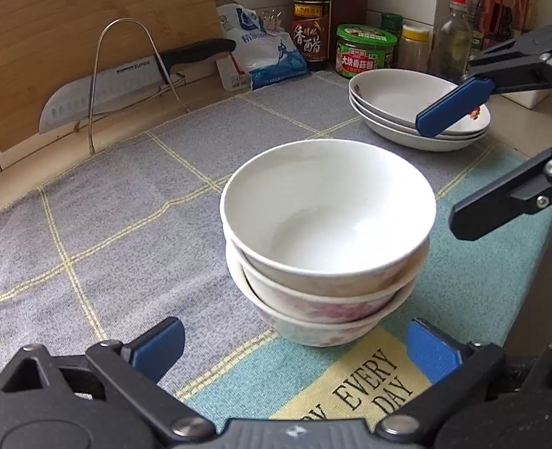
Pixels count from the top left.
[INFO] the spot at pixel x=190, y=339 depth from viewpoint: 218 mm
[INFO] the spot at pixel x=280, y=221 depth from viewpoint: 217 mm
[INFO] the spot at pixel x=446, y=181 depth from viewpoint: 339 mm
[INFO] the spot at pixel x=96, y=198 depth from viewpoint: 329 mm
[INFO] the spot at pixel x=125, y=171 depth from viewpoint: 359 mm
